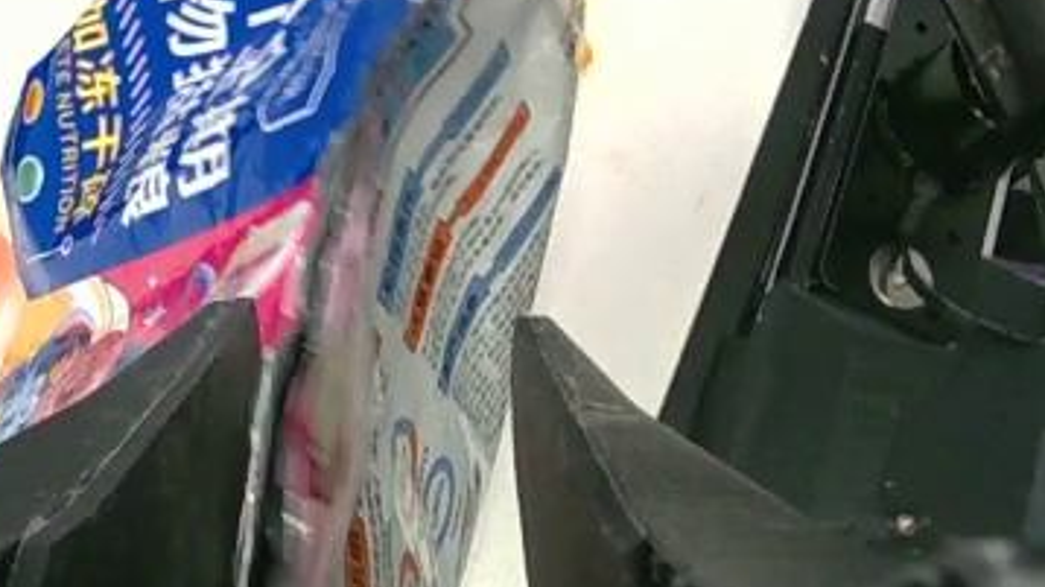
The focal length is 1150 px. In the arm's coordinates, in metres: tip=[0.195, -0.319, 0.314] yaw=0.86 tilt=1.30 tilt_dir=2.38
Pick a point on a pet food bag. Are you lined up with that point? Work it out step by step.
Pet food bag: pixel (284, 129)
Where the gripper would land if it went straight down: (334, 430)
Gap right in the picture ≈ -0.013 m
Gap up in the picture ≈ 0.053 m
Picture right, in the arm's axes = (cos(yaw), sin(yaw)) = (cos(0.86), sin(0.86)) = (0.652, 0.758)
Picture up, in the arm's axes = (-sin(yaw), cos(yaw)) = (-0.758, 0.652)
Move = gap right × picture right + gap up × picture up = -0.013 × (0.652, 0.758) + 0.053 × (-0.758, 0.652) = (-0.049, 0.025) m
Target = tip + move = (0.195, -0.319) + (-0.049, 0.025) = (0.146, -0.294) m
Length of the move = √((-0.049)² + 0.025²) = 0.055 m
Lined up (within 0.02 m)? 0.055 ≥ 0.02, so no
